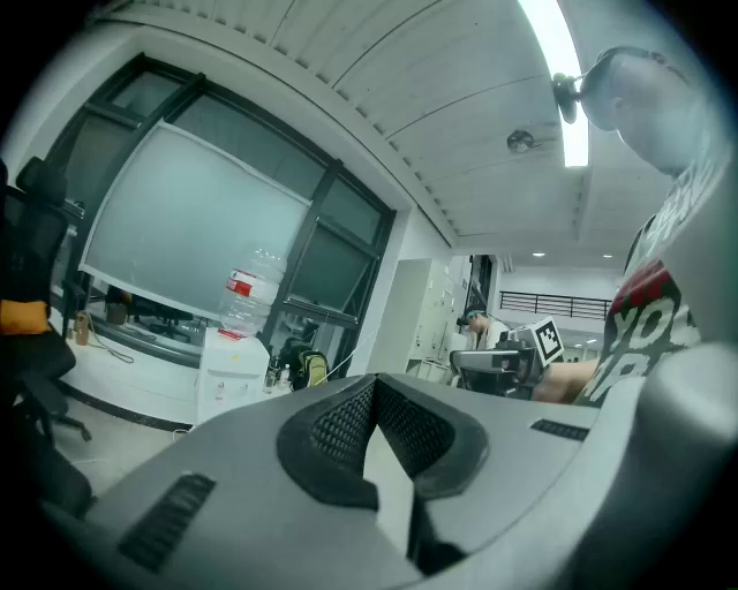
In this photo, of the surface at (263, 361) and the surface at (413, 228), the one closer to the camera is the surface at (263, 361).
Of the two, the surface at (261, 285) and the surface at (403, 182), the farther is the surface at (403, 182).
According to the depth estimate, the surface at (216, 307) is 3.5 feet from the camera.
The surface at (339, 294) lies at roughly 6.0 feet from the camera.
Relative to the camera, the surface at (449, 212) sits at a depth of 6.9 feet.
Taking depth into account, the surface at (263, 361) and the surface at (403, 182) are 6.6 feet apart.
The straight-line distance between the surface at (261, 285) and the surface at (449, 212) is 7.7 feet.
